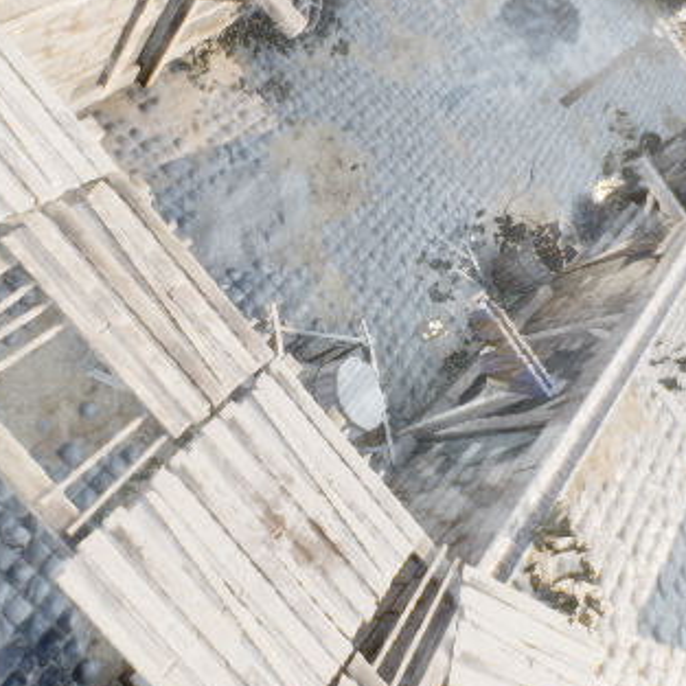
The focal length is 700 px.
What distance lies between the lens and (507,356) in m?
8.87

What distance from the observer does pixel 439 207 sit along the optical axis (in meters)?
13.9

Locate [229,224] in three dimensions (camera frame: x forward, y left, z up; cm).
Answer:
(1082, 177, 188)

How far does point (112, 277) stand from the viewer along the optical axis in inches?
219

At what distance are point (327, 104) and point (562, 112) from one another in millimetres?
8120

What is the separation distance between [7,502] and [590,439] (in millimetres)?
6714

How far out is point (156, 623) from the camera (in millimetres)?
4955

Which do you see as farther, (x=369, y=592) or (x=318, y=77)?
(x=318, y=77)

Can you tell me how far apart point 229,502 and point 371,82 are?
10.9m

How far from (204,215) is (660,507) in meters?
7.50

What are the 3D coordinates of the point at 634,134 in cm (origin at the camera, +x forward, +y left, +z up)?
(2012, -864, 622)

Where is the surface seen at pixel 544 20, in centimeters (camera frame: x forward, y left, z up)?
(1950, -587, 941)

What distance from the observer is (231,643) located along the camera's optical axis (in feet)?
17.0

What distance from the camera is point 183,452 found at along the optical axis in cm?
543

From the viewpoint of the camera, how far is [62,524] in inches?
194

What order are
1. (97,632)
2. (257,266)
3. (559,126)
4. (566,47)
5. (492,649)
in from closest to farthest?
(492,649) < (97,632) < (257,266) < (559,126) < (566,47)

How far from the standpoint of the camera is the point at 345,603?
19.1ft

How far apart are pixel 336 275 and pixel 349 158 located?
2581 mm

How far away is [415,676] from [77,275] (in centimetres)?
428

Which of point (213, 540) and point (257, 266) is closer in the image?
point (213, 540)

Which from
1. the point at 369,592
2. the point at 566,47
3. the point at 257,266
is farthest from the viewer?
the point at 566,47

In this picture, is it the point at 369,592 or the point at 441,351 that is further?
the point at 441,351

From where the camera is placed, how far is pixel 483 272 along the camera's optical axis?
13.9 meters
